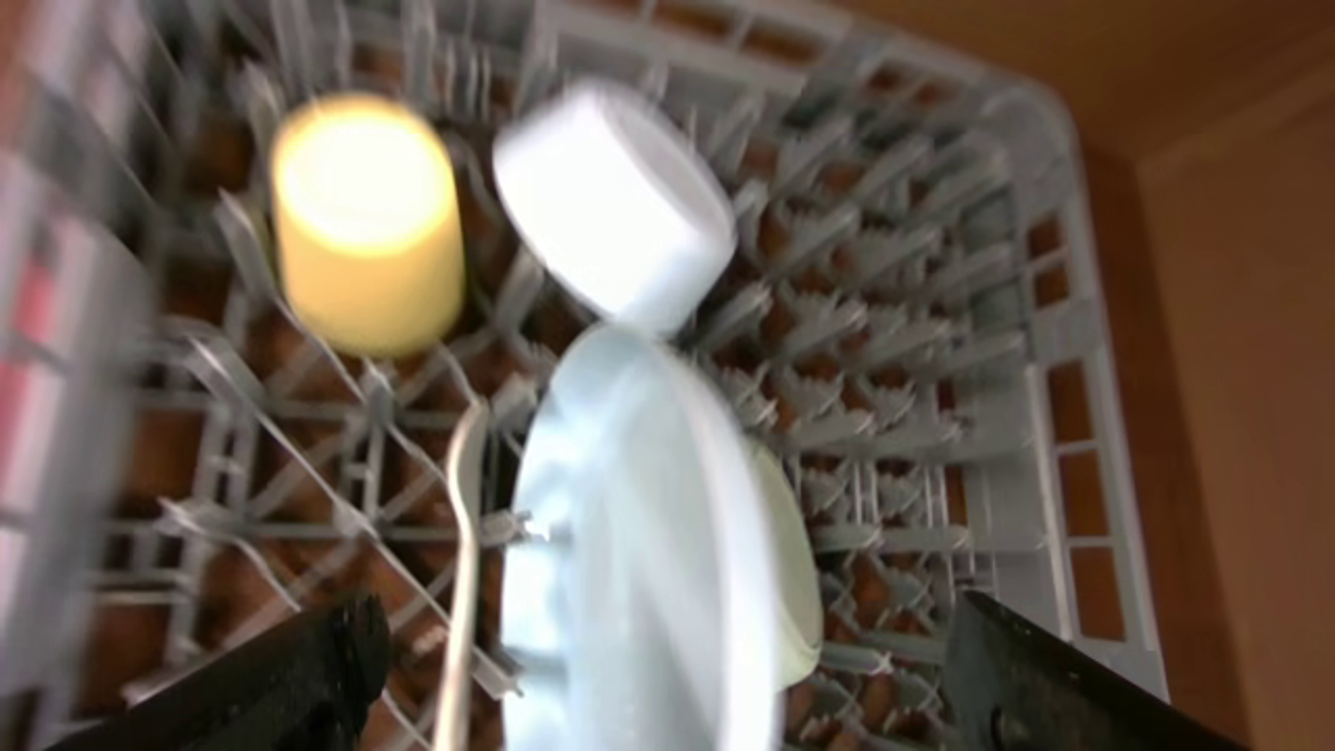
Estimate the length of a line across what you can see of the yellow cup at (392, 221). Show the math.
True size ≈ 6.3 cm
Endpoints: (276, 237), (460, 213)
Size in the image = sqrt((460 - 276)^2 + (237 - 213)^2) = 186 px
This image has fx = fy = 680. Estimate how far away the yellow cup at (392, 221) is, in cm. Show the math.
Distance from the camera = focal length * true size / size in the image = 680 * 6.3 / 186 = 23.0 cm
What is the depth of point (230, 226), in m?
0.25
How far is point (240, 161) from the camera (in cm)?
31.5
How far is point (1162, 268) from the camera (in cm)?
58.0
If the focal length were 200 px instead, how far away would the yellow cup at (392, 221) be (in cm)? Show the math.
Distance from the camera = focal length * true size / size in the image = 200 * 6.3 / 186 = 6.8 cm
